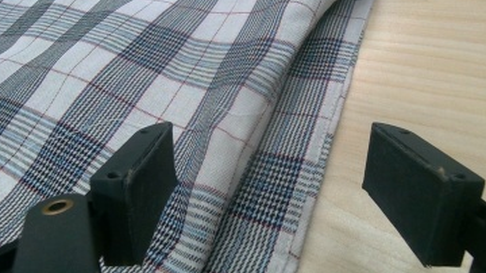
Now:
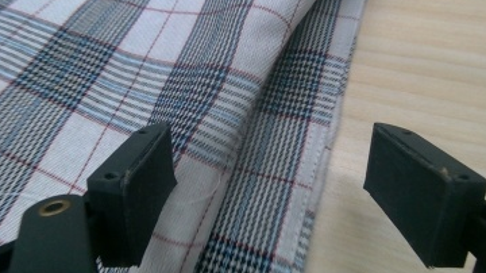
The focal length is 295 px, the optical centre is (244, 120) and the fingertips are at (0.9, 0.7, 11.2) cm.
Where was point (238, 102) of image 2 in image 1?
[280, 58]
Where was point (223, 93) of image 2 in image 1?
[269, 53]
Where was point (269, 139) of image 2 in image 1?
[299, 93]
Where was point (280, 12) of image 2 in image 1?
[308, 5]
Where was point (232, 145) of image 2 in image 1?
[275, 86]
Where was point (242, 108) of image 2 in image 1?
[282, 62]
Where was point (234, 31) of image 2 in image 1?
[277, 17]
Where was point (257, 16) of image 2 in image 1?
[293, 7]
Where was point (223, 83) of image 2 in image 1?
[269, 47]
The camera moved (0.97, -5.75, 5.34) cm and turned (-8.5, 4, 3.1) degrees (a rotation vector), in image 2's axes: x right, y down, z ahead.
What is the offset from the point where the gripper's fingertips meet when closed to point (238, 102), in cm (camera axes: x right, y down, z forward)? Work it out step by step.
Same point in image 1: (280, 58)
Lens distortion: small
With the camera's turn undone = (280, 58) rotated by (8.5, -4, -3.1) degrees = (256, 10)
Disparity in y = 10 - 102 = -92 px
Pixels from centre = 10 - 120 = -110 px
Depth = (focal length * move down - pixels from centre * move ahead) / disparity = (295 * (-5.75) - (-110) * 5.34) / (-92) = (-1696.25 - (-587.4)) / (-92) = -1108.85 / (-92) = 12.1 cm
Right of the camera = (x - centre x) * depth / focal length = (238 - 244) * 12.1 / 295 = -0.2 cm
Down from the camera = (y - centre y) * depth / focal length = (102 - 120) * 12.1 / 295 = -0.7 cm
Offset = (right, down, depth) - fingertips = (-0.2, -0.7, 12.1) - (0.9, 0.7, 11.2) = (-1.1, -1.4, 0.9) cm
Between the fingers? maybe
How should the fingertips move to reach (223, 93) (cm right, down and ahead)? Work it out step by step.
Same point in image 1: (269, 53)
Lens distortion: small
With the camera's turn undone = (269, 53) rotated by (8.5, -4, -3.1) degrees = (244, 5)
Disparity in y = 5 - 93 = -88 px
Pixels from centre = 5 - 120 = -115 px
Depth = (focal length * move down - pixels from centre * move ahead) / disparity = (295 * (-5.75) - (-115) * 5.34) / (-88) = (-1696.25 - (-614.1)) / (-88) = -1082.15 / (-88) = 12.3 cm
Right of the camera = (x - centre x) * depth / focal length = (223 - 244) * 12.3 / 295 = -0.9 cm
Down from the camera = (y - centre y) * depth / focal length = (93 - 120) * 12.3 / 295 = -1.1 cm
Offset = (right, down, depth) - fingertips = (-0.9, -1.1, 12.3) - (0.9, 0.7, 11.2) = (-1.8, -1.8, 1.1) cm
Between the fingers? no
